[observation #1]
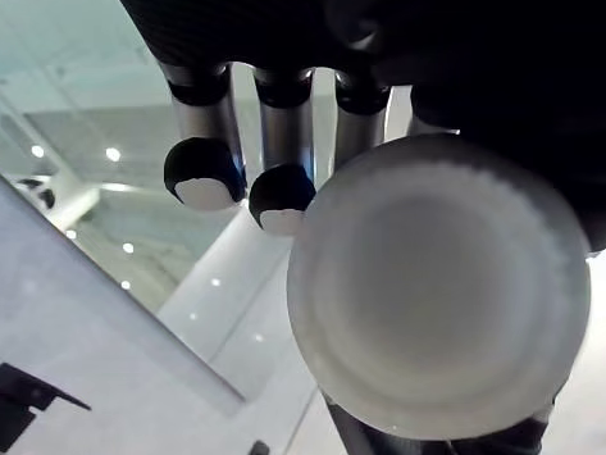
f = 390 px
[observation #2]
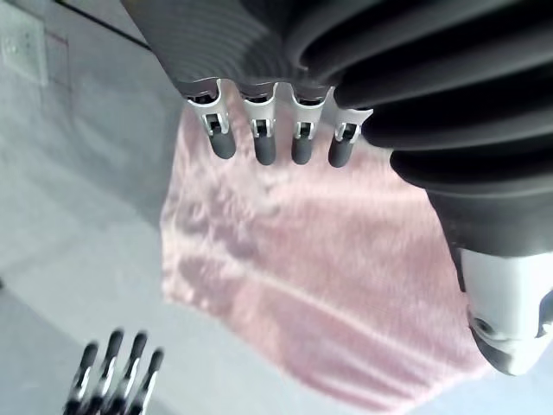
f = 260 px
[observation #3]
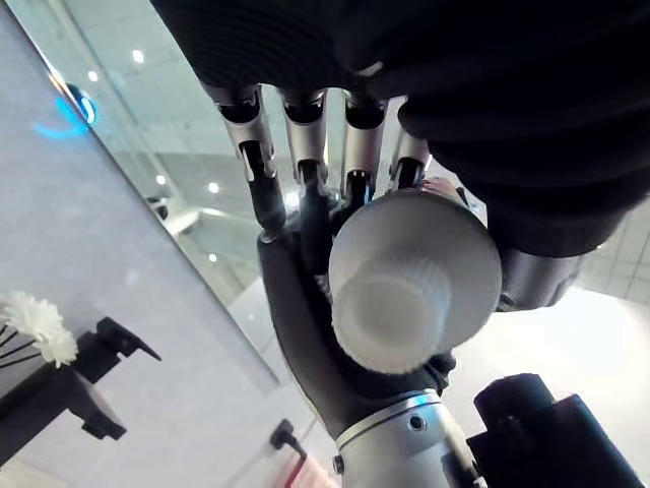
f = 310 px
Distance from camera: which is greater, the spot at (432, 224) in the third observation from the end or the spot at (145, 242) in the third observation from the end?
The spot at (145, 242) in the third observation from the end.
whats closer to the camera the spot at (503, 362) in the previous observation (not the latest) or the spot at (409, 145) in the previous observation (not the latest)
The spot at (409, 145) in the previous observation (not the latest) is closer.
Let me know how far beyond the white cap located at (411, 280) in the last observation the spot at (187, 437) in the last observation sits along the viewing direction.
Just about 16.6 inches.
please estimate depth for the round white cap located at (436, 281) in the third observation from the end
About 2.9 inches.
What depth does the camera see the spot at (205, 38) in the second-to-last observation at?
Somewhere near 2.8 inches.
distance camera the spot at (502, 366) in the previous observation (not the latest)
The camera is 4.1 inches from the spot at (502, 366) in the previous observation (not the latest).
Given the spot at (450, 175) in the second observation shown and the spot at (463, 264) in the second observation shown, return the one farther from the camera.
The spot at (463, 264) in the second observation shown, by depth.
